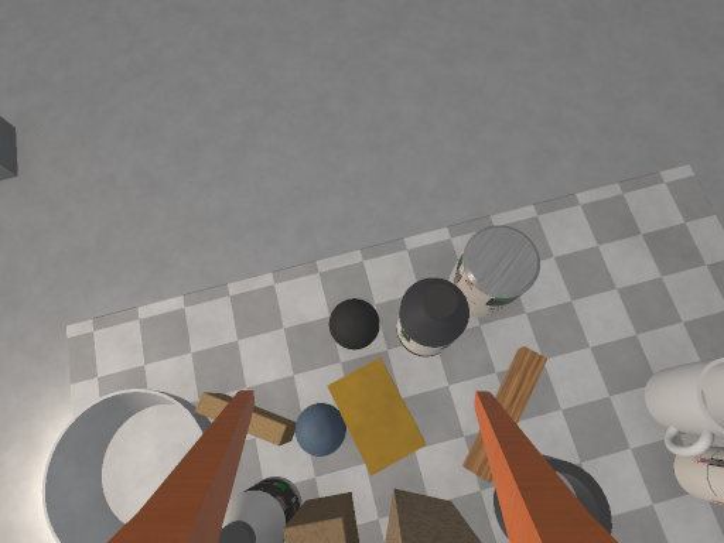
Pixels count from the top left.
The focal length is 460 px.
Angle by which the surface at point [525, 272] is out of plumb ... 89 deg
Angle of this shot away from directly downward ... 16 deg
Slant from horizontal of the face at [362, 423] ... 0 deg
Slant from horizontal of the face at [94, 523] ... 78 deg
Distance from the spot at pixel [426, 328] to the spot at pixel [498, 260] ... 4 in
